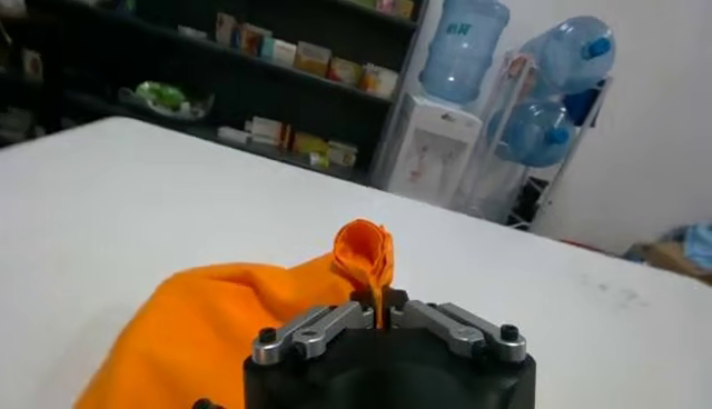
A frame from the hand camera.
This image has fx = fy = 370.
the spot at (176,79) depth from viewpoint: 1.74 m
the spot at (399,257) → the spot at (176,79) length: 1.71 m
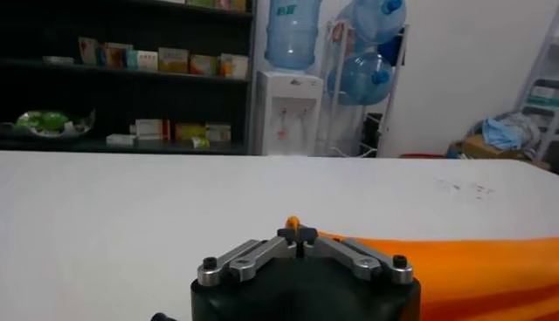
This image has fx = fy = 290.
the spot at (124,61) depth from viewpoint: 1.49 m
the spot at (455,150) → the spot at (234,180) length: 2.06 m
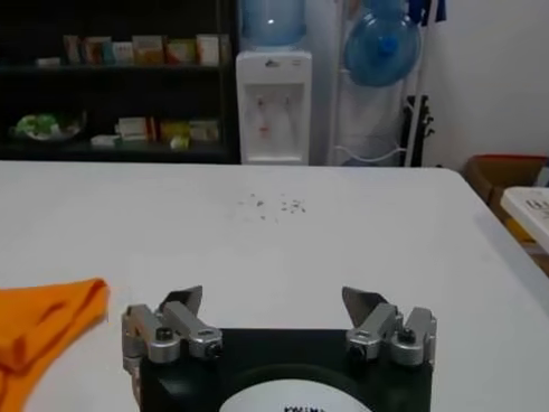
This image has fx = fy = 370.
the spot at (332,213) depth from viewpoint: 0.54 m
the spot at (497,333) → the spot at (332,213) length: 0.25 m
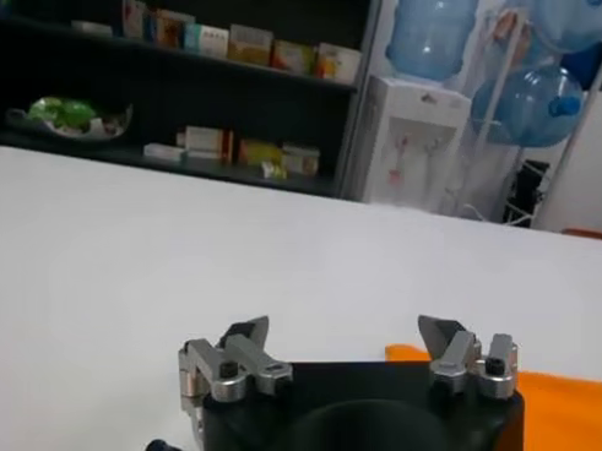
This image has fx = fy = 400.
the spot at (335,352) depth from viewpoint: 0.26 m
the spot at (82,253) → the spot at (598,394) length: 0.39 m
